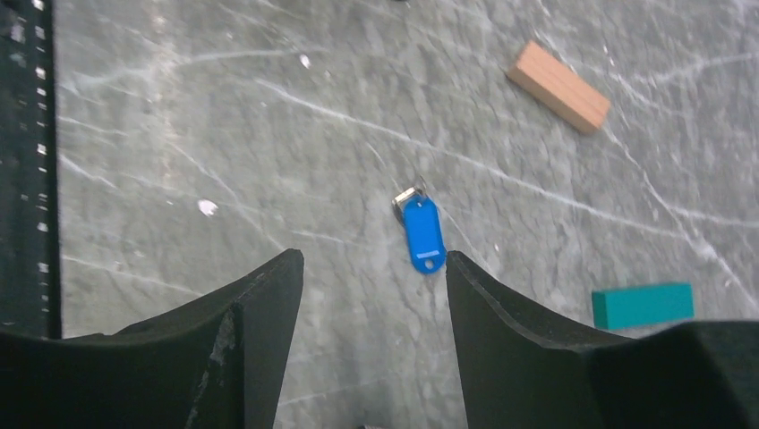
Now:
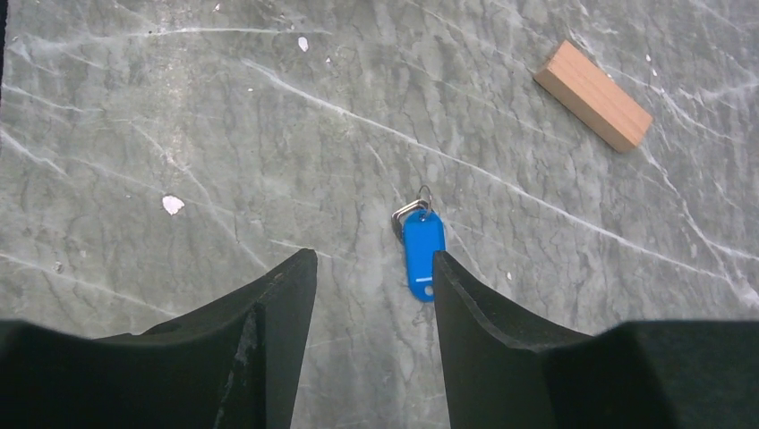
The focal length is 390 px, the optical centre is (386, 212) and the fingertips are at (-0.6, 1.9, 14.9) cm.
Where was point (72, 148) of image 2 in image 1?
[119, 166]
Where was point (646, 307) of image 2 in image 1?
[617, 266]
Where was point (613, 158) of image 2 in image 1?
[580, 140]
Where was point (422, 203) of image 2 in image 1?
[417, 190]
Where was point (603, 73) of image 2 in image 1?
[566, 66]
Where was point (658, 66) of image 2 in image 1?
[614, 56]
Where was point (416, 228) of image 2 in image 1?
[414, 212]
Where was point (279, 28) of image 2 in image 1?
[284, 49]
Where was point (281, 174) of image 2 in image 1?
[296, 174]
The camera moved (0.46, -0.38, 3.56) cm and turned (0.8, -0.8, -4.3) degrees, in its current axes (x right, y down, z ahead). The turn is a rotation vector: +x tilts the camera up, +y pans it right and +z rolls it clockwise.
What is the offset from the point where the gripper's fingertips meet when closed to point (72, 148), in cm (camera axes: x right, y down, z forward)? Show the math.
In image 1: (119, 166)
Lens distortion: small
Corrected for the turn = (119, 166) rotated by (-0.8, 0.8, 4.3) degrees = (131, 152)
Parallax in x = 131 - 72 = 59 px
Pixels from centre = 131 - 386 = -255 px
Depth = (focal length * move right - pixels from centre * move ahead) / parallax = (390 * 0.46 - (-255) * 3.56) / 59 = (179.4 - (-907.8)) / 59 = 1087.2 / 59 = 18.4 cm
Right of the camera ~ -15.1 cm
Down from the camera ~ -3.1 cm
From the fingertips = (right, down, depth) - fingertips = (-15.1, -3.1, 18.4) - (-0.6, 1.9, 14.9) = (-14.5, -5.0, 3.5) cm
Between the fingers? no
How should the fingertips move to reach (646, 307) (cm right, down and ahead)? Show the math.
In image 1: (617, 266)
Lens distortion: small
Corrected for the turn = (617, 266) rotated by (-0.8, 0.8, 4.3) degrees = (620, 290)
Parallax in x = 620 - 646 = -26 px
Pixels from centre = 620 - 386 = 234 px
Depth = (focal length * move right - pixels from centre * move ahead) / parallax = (390 * 0.46 - 234 * 3.56) / (-26) = (179.4 - 833.04) / (-26) = -653.64 / (-26) = 25.1 cm
Right of the camera ~ 16.9 cm
Down from the camera ~ 6.2 cm
From the fingertips = (right, down, depth) - fingertips = (16.9, 6.2, 25.1) - (-0.6, 1.9, 14.9) = (17.5, 4.3, 10.2) cm
Between the fingers? no
